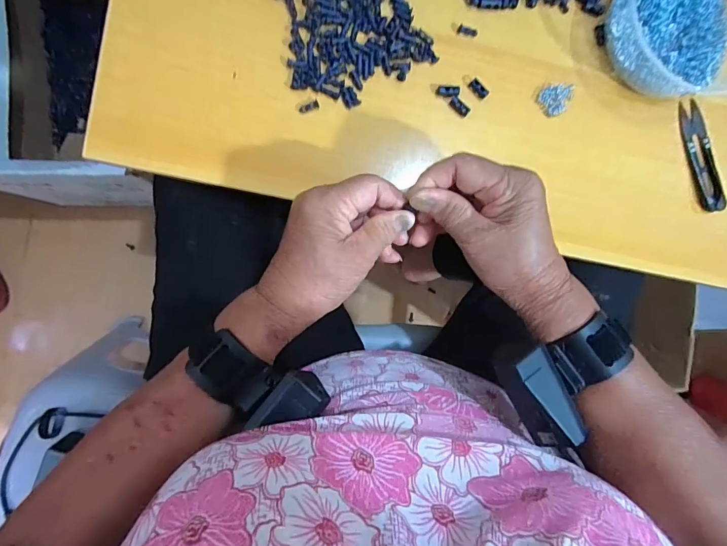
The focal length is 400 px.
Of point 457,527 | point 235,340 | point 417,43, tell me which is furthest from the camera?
point 417,43

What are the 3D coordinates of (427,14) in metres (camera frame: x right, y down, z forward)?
(0.054, -0.218, 0.336)

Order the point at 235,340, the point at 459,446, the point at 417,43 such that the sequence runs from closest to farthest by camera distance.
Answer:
1. the point at 459,446
2. the point at 235,340
3. the point at 417,43

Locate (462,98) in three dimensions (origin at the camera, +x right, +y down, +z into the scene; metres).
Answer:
(0.085, -0.150, 0.342)

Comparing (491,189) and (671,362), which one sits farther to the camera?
(671,362)

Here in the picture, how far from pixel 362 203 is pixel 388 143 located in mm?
98

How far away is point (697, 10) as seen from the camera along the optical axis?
34.1cm

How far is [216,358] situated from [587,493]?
0.221 meters

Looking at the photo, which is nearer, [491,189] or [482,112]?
[491,189]

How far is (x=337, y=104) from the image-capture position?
0.334 metres

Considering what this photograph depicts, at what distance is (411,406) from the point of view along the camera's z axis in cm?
27.8

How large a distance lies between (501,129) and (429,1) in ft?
0.402

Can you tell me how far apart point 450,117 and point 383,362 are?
0.714 ft

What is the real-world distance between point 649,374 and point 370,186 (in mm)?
226

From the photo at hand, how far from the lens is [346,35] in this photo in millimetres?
329

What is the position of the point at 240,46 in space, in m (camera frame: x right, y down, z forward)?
(-0.099, -0.182, 0.322)

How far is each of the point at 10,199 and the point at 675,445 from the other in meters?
1.050

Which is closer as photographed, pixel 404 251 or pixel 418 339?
pixel 418 339

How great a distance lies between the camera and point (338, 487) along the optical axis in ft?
0.666

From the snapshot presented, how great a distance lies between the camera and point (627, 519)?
0.630ft

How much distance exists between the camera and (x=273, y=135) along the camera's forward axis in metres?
0.331

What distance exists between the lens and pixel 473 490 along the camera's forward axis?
0.216 m

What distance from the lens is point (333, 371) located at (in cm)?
32.3
